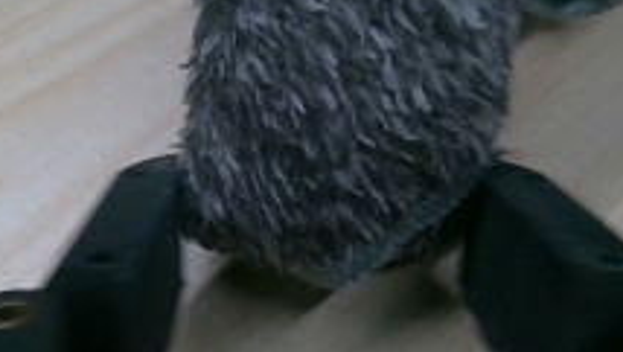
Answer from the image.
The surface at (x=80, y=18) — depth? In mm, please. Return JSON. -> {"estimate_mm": 145}
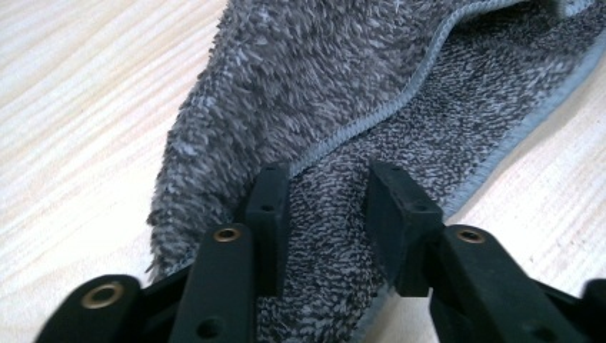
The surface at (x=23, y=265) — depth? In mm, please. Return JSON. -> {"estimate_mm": 113}
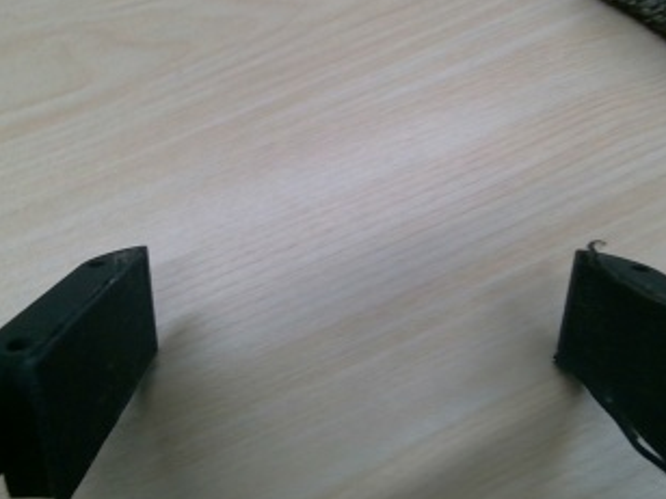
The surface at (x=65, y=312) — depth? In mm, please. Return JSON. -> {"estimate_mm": 65}
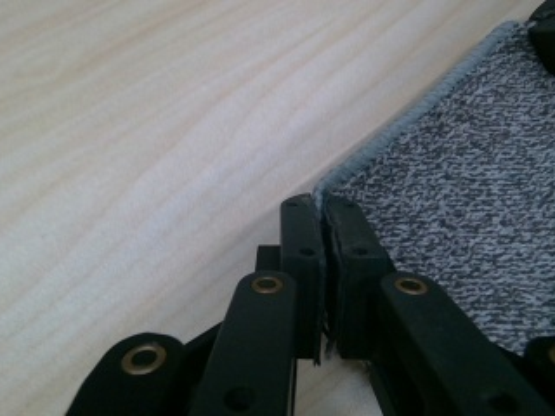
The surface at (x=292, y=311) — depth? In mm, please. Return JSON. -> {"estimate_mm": 66}
